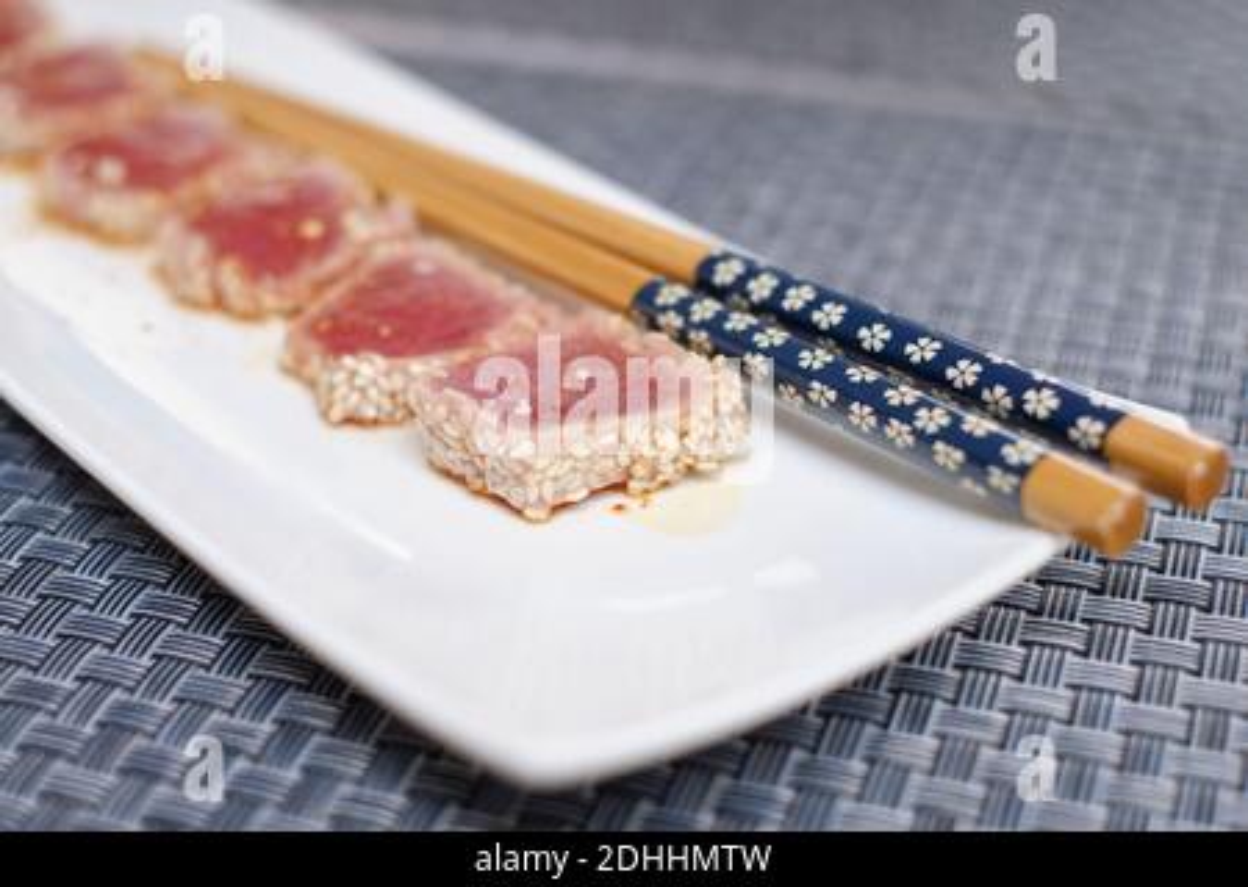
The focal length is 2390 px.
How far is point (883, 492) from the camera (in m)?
0.324
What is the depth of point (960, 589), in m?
0.298
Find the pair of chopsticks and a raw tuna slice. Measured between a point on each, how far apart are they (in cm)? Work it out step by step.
Pair of chopsticks: at (780, 342), depth ≈ 33.9 cm
Raw tuna slice: at (581, 417), depth ≈ 32.7 cm
Difference in the image plane ≈ 3.0 cm
Depth difference = 33.9 − 32.7 = 1.2 cm
Straight-line distance = √(difference in the image plane² + depth difference²) = √(3.0² + 1.2²) = 3.2 cm
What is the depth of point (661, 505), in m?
0.329
